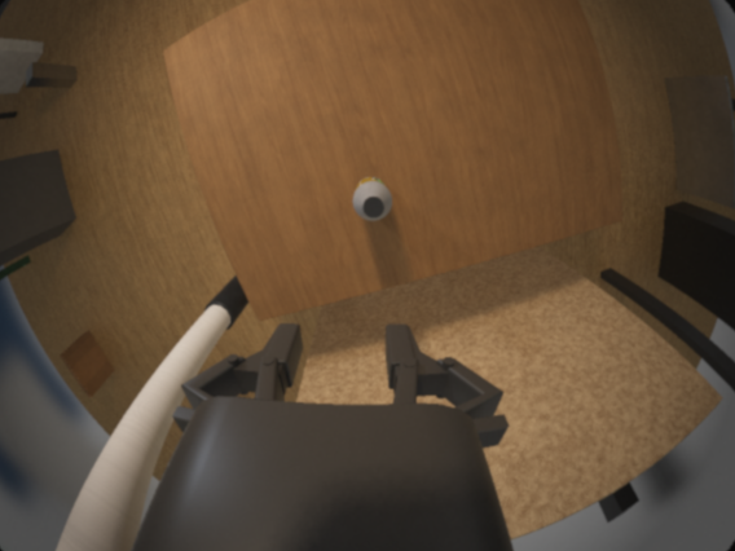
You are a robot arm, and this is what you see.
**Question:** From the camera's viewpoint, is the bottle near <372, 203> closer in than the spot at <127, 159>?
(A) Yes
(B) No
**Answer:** A

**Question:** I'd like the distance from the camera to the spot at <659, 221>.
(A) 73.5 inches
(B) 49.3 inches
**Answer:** B

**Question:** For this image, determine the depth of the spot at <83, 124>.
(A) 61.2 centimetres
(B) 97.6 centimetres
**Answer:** B

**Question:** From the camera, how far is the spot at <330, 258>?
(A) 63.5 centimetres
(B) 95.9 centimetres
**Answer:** A

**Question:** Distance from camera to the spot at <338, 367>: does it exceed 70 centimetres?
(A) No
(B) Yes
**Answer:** B

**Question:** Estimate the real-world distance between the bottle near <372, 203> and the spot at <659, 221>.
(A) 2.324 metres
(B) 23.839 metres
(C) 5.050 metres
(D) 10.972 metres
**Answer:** A

